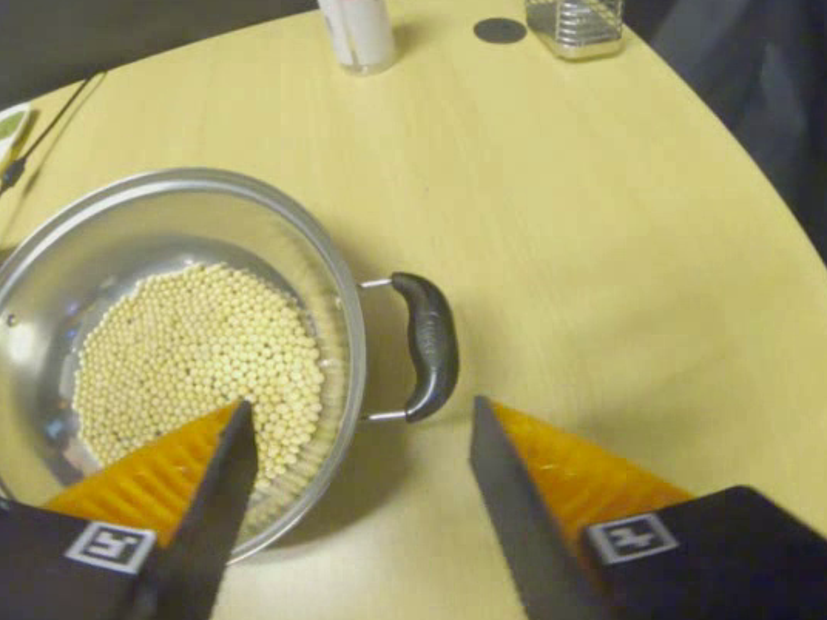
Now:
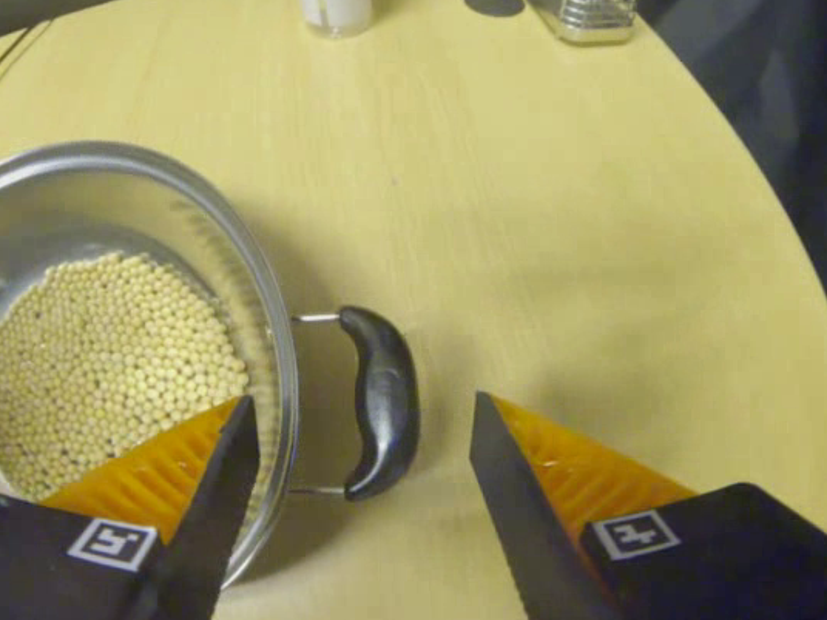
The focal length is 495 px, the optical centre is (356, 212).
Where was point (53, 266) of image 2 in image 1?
[143, 278]
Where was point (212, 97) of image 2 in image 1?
[266, 132]
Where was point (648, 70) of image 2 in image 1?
[641, 78]
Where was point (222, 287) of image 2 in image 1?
[300, 281]
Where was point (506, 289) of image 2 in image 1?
[527, 268]
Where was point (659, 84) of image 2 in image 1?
[653, 90]
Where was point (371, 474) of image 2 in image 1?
[426, 395]
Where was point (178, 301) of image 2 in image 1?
[255, 297]
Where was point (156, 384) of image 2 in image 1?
[240, 366]
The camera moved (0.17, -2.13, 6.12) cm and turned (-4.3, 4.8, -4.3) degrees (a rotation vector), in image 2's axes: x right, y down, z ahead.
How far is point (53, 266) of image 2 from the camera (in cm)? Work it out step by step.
Same point in image 1: (143, 278)
Lens distortion: too large to triangulate
Estimated depth ≈ 27.5 cm
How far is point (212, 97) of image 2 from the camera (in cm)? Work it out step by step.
Same point in image 1: (266, 132)
Lens distortion: too large to triangulate
Estimated depth ≈ 36.4 cm
